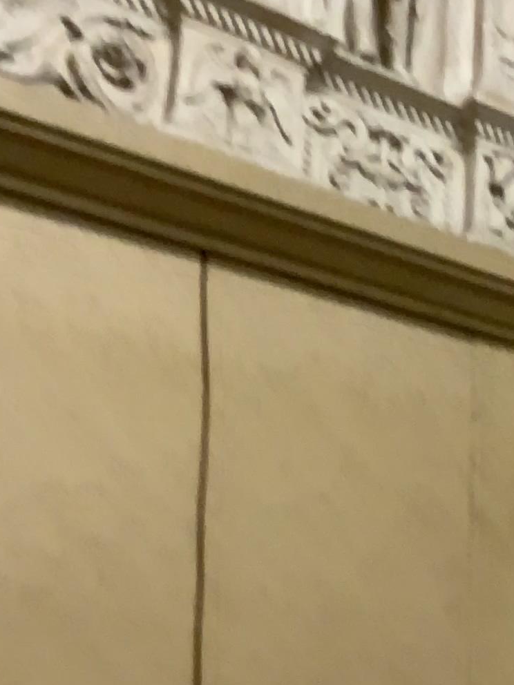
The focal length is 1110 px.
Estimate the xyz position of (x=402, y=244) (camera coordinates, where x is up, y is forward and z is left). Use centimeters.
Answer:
(15, 173, -23)

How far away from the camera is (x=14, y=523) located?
141cm

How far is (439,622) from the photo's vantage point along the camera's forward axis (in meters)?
1.68

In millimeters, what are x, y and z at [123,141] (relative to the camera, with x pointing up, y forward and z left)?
(272, 1544, 180)

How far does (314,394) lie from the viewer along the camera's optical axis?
168 cm

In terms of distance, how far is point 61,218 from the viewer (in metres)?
1.56

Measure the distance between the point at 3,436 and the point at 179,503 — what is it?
0.25 meters

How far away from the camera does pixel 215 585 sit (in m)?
1.52

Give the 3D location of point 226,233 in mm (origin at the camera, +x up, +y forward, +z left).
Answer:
(158, 1648, 44)

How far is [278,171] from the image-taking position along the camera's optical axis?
5.57ft

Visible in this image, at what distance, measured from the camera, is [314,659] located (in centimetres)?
156

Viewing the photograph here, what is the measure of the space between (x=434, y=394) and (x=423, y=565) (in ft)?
0.92

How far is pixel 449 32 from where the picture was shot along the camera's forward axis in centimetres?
216

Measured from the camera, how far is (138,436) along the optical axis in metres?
1.53
